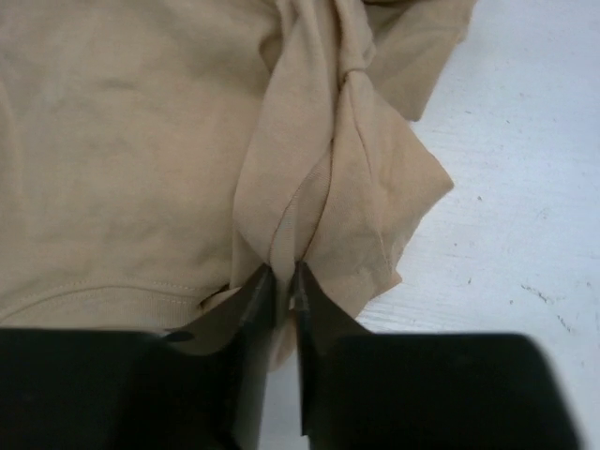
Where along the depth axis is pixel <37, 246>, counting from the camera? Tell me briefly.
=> The scene depth at pixel <37, 246> is 6.5 in.
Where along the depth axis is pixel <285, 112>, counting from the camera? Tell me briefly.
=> The scene depth at pixel <285, 112> is 5.6 in.
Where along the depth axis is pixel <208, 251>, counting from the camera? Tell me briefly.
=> The scene depth at pixel <208, 251> is 6.7 in.
